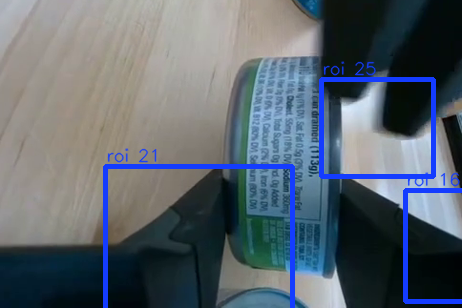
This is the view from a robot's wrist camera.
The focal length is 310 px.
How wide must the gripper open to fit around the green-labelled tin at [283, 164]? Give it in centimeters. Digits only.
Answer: 3.3
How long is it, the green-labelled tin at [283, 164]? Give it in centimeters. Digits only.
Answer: 7.0
